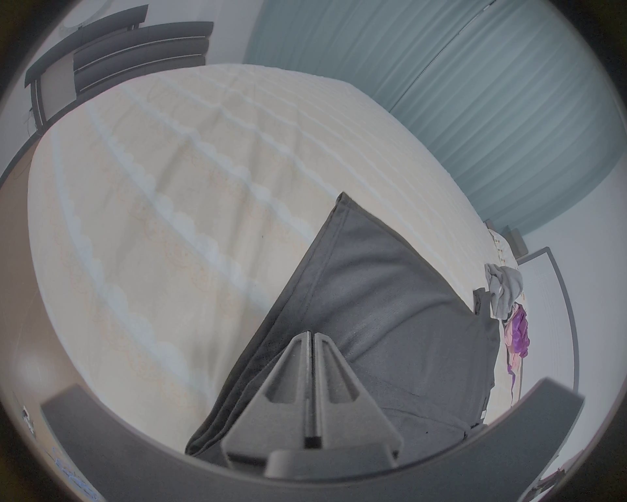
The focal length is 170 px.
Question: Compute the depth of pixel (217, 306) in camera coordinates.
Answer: 10.8 centimeters or so.

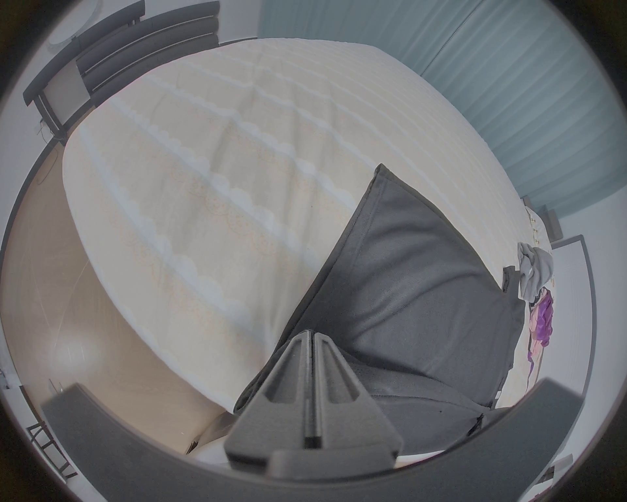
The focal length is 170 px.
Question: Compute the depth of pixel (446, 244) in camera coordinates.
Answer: 20.4 centimeters or so.

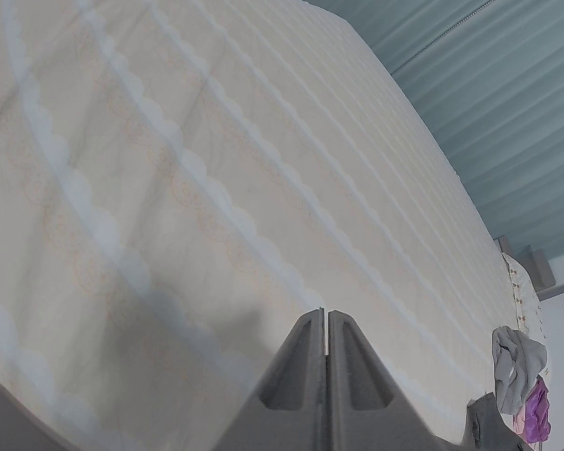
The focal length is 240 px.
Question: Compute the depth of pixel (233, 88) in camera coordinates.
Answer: 23.0 centimeters or so.

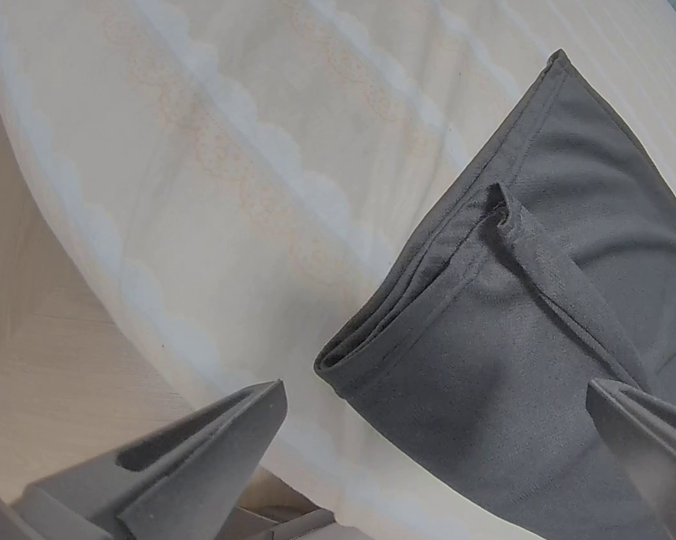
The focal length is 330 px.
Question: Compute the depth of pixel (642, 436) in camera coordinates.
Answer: 5.1 centimeters or so.

